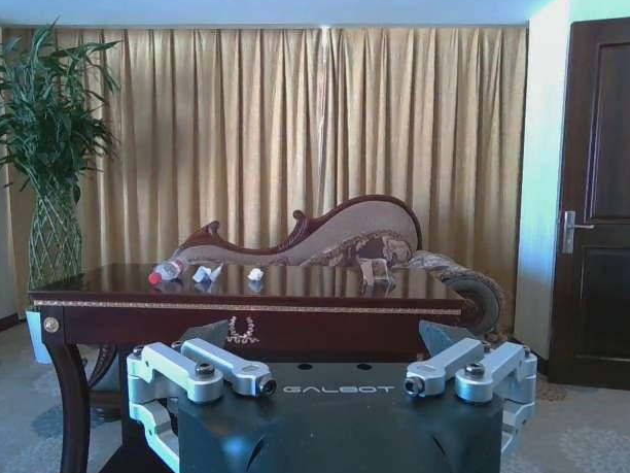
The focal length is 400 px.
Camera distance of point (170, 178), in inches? 125.7 inches.
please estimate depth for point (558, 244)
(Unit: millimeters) 2326 millimeters.
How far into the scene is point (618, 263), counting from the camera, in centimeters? 223.6 centimeters.
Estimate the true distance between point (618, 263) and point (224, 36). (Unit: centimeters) 303.6 centimeters.
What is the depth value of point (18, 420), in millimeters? 1898 millimeters.
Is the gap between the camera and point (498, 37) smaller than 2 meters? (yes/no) No.
